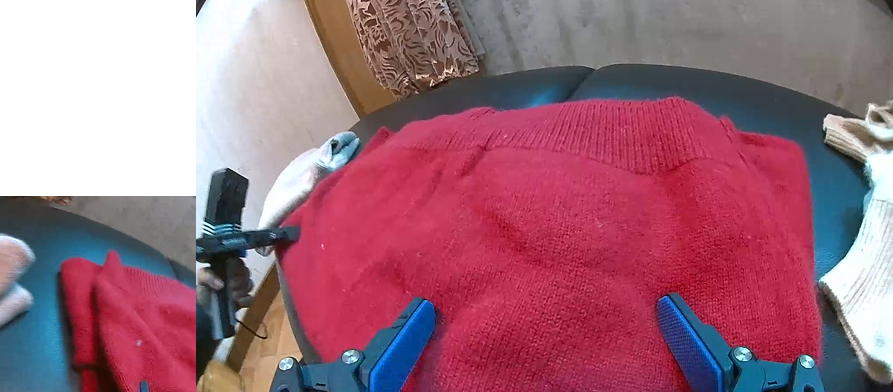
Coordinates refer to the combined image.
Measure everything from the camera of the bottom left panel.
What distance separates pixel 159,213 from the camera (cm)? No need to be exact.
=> 66
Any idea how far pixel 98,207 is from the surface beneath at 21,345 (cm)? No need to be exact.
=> 66
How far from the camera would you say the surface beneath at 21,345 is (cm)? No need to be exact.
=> 15
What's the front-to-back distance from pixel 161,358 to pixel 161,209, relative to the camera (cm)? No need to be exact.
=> 50
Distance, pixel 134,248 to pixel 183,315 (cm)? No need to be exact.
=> 29
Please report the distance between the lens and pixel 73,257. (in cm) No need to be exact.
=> 31
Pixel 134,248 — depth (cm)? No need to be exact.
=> 47
